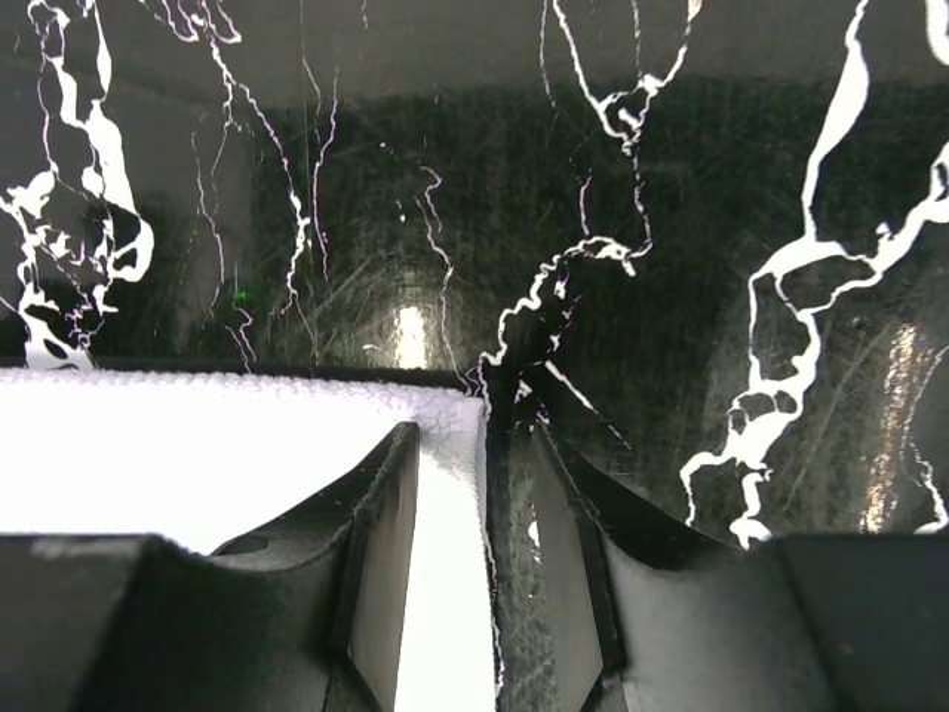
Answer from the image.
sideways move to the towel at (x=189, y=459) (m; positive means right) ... -0.090
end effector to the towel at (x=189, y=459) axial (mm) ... 13
